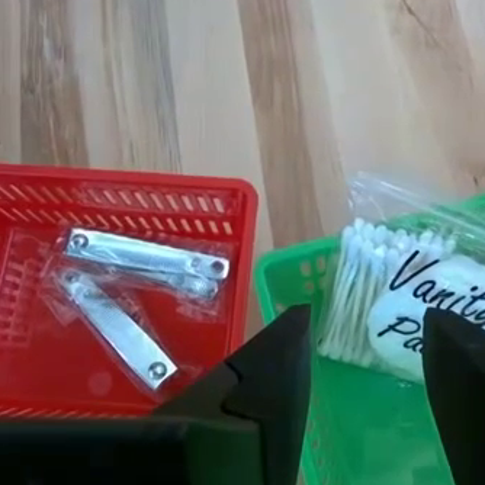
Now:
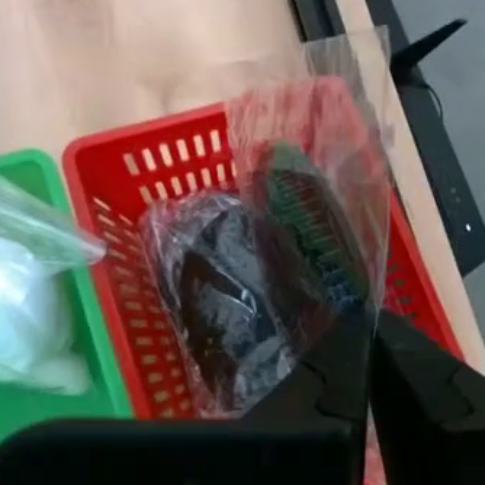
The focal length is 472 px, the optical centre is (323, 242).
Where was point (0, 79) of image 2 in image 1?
[383, 116]
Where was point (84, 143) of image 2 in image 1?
out of view
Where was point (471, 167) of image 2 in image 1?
out of view
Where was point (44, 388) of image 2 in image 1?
hidden
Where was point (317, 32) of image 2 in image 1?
out of view
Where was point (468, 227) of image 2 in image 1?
out of view
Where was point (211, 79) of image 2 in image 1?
out of view
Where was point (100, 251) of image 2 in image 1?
out of view
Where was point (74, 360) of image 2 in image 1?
out of view
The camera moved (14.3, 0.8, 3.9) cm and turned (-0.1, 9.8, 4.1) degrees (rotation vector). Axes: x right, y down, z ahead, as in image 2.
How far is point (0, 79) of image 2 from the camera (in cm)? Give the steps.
Same point in image 1: (383, 116)
Lens distortion: small
Corrected for the turn = (383, 116) rotated by (0.1, -9.8, -4.1) degrees = (293, 115)
Disparity in x = 293 - 0 = 293 px
Pixels from centre = 293 - 323 = -30 px
Depth = (focal length * move right - pixels from centre * move ahead) / disparity = (472 * 14.3 - (-30) * 3.9) / 293 = (6749.6 - (-117)) / 293 = 6866.6 / 293 = 23.4 cm
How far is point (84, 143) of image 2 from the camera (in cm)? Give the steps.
Same point in image 1: out of view, so can't triangulate
Estimated depth ~ 17.2 cm
